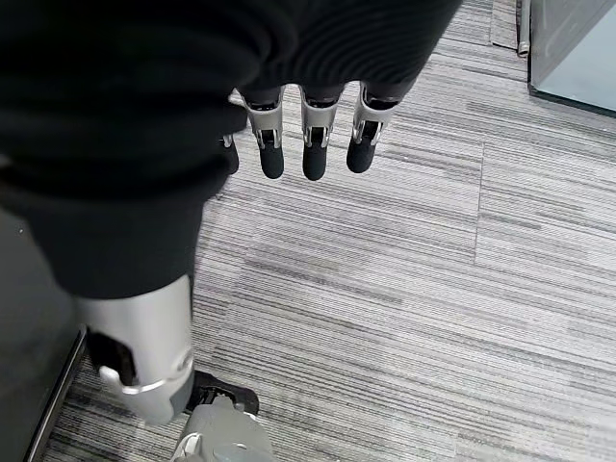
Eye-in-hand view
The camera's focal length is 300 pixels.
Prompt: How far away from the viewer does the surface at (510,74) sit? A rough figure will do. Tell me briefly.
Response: I'd estimate 30 inches.

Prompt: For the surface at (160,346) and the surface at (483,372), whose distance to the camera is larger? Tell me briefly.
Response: The surface at (483,372) is the more distant one.

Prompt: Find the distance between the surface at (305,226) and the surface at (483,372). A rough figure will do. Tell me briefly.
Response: The distance is about 17 inches.

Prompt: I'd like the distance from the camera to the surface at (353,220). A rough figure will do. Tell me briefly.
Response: Roughly 25 inches.

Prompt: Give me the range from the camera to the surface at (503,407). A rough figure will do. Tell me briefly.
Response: 21 inches or so.

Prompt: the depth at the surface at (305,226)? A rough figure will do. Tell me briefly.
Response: I'd say 25 inches.

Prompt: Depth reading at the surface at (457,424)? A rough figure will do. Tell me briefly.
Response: Roughly 21 inches from the viewpoint.

